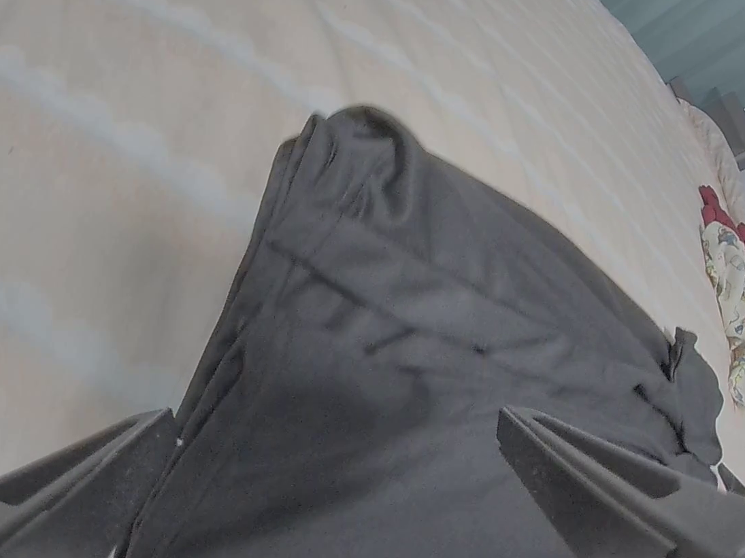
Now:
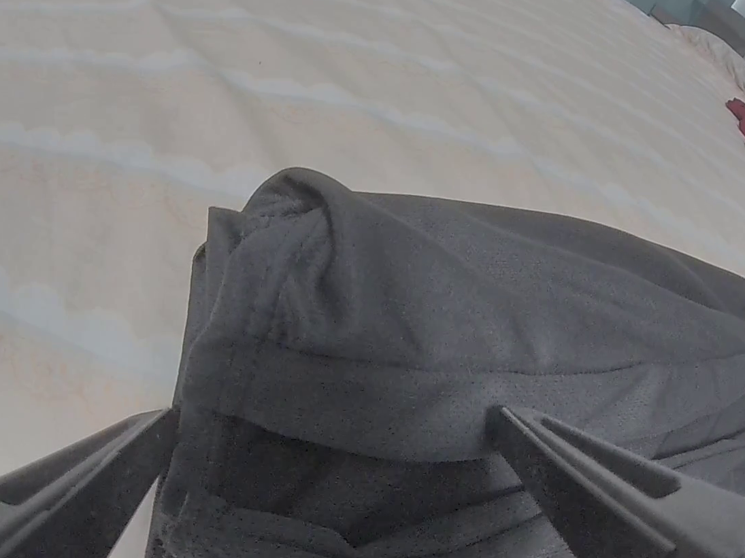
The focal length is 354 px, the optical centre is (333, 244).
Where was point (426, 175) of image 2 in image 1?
[448, 145]
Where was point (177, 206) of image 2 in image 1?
[270, 101]
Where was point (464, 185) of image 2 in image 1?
[471, 162]
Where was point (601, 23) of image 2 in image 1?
[619, 75]
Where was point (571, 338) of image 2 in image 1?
[517, 286]
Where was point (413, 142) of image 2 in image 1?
[445, 117]
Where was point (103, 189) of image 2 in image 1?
[208, 65]
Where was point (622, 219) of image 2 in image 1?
[573, 232]
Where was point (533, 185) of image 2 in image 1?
[518, 181]
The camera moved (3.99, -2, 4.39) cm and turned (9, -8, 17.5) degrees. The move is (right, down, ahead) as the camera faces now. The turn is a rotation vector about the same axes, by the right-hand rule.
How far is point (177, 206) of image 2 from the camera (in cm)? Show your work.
In image 1: (270, 101)
Lens distortion: too large to triangulate
Estimated depth ≈ 13.6 cm
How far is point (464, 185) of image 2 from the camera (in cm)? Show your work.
In image 1: (471, 162)
Lens distortion: too large to triangulate
Estimated depth ≈ 16.9 cm
